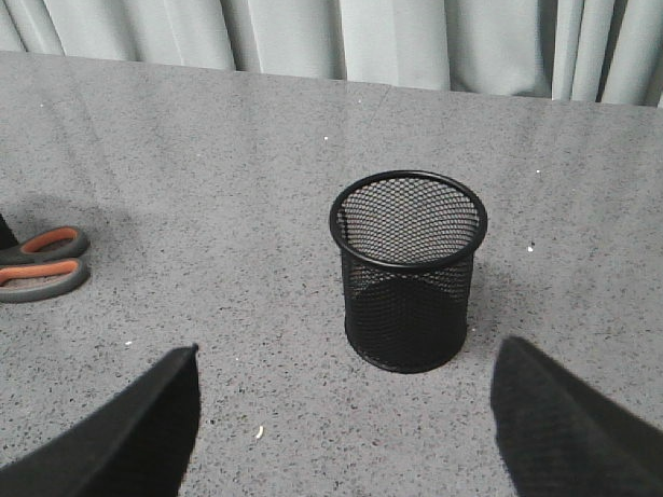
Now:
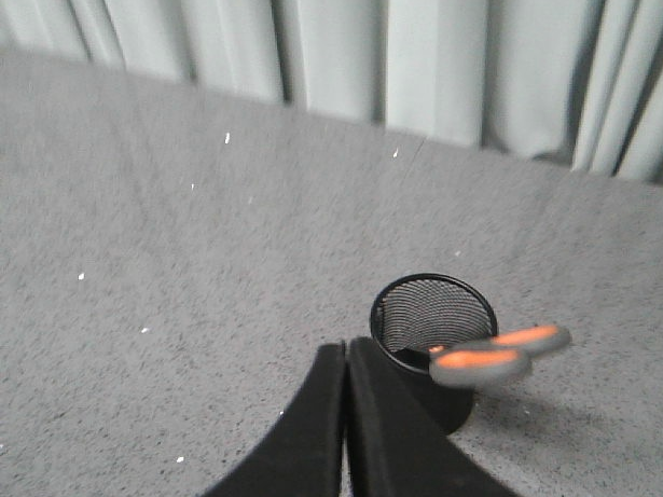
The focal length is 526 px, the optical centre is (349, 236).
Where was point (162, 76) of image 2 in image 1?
[103, 59]
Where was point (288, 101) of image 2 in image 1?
[241, 69]
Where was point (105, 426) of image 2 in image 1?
[13, 392]
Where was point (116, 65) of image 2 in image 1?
[55, 55]
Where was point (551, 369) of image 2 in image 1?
[557, 283]
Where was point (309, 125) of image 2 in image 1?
[264, 85]
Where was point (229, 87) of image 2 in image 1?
[175, 61]
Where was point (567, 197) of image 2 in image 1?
[550, 124]
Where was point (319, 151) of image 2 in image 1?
[275, 106]
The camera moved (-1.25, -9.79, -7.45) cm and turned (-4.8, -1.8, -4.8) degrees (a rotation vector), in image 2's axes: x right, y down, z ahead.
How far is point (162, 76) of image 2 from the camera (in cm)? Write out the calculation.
Match in image 1: (103, 59)
Lens distortion: small
Corrected for the turn = (103, 59) rotated by (4.8, 1.8, 4.8) degrees = (133, -9)
Parallax in y = -9 - 76 = -85 px
Pixels from centre = -9 - 236 = -245 px
Depth = (focal length · move down - pixels from centre · move ahead) / parallax = (526 · (-9.79) - (-245) · (-7.45)) / (-85) = (-5149.54 - 1825.25) / (-85) = -6974.79 / (-85) = 82.1 cm
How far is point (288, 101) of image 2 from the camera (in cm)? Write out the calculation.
Match in image 1: (241, 69)
Lens distortion: small
Corrected for the turn = (241, 69) rotated by (4.8, 1.8, 4.8) degrees = (272, 12)
Parallax in y = 12 - 101 = -89 px
Pixels from centre = 12 - 236 = -224 px
Depth = (focal length · move down - pixels from centre · move ahead) / parallax = (526 · (-9.79) - (-224) · (-7.45)) / (-89) = (-5149.54 - 1668.8) / (-89) = -6818.34 / (-89) = 76.6 cm
